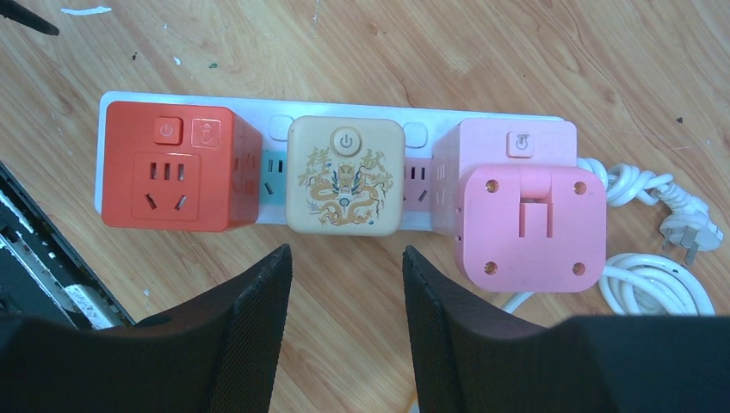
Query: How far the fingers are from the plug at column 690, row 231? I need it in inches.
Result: ~10.0 inches
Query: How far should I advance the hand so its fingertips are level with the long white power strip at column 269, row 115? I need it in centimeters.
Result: ~11.0 centimeters
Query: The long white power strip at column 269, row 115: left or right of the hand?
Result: left
